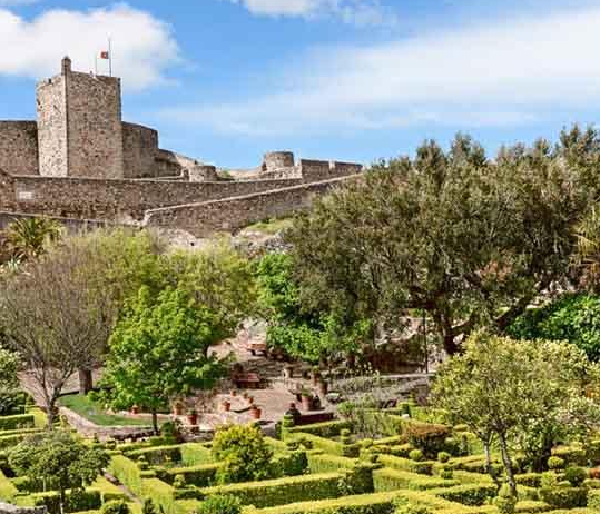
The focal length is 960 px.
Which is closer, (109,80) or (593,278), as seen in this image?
(593,278)

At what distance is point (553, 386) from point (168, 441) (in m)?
11.7

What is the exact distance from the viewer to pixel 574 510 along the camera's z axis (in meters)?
18.7

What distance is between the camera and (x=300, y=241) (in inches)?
1544

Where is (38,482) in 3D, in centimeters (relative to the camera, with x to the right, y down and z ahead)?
(-586, 505, 2137)

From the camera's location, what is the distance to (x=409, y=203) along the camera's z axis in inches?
1466

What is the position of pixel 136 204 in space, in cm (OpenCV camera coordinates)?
(-865, -279, 5029)

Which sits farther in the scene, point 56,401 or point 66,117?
point 66,117

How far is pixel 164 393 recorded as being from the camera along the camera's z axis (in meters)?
30.7

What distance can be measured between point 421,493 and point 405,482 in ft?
7.16

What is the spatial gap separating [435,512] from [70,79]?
125ft

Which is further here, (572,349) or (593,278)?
(593,278)

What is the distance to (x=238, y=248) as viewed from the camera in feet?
149

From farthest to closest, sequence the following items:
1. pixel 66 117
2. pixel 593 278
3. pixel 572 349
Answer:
pixel 66 117, pixel 593 278, pixel 572 349

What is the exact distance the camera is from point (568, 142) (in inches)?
1602

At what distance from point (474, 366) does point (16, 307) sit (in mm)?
18284

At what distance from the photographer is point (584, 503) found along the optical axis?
806 inches

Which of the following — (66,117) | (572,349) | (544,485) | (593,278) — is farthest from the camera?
(66,117)

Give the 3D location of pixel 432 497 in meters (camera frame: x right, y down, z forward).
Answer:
(2.74, 5.00, 20.27)

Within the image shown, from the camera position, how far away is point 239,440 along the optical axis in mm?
24724

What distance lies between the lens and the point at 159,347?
30754 millimetres

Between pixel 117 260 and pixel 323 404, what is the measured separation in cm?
999

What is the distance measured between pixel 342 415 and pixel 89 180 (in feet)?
74.2
